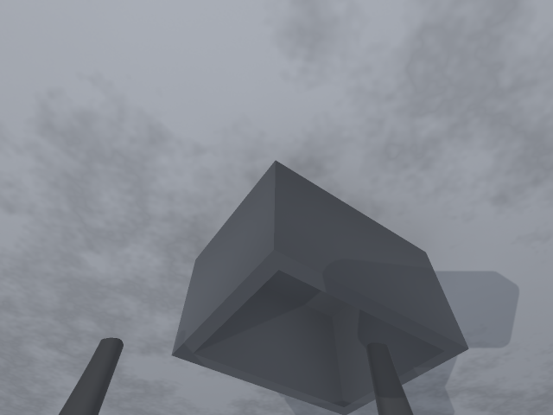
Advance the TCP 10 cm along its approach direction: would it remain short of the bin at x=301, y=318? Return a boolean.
false
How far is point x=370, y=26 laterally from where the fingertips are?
right 4 cm
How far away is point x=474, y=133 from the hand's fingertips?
13 cm
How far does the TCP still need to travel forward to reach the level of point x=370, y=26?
8 cm
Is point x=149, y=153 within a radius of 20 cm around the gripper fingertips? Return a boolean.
true
